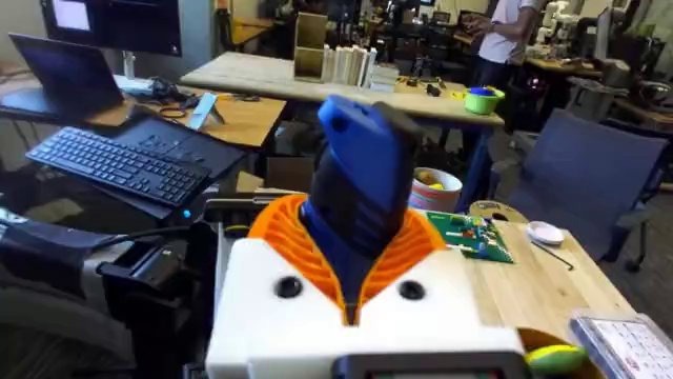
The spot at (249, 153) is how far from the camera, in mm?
Close to 1085mm.
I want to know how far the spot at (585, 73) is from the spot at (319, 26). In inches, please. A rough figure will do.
I get 109in.
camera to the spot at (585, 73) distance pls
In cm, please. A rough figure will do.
Depth: 358cm.
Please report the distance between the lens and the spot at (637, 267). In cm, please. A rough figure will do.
Around 229cm.
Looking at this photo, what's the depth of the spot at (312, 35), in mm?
2227mm from the camera.
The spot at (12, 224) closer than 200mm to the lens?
nope
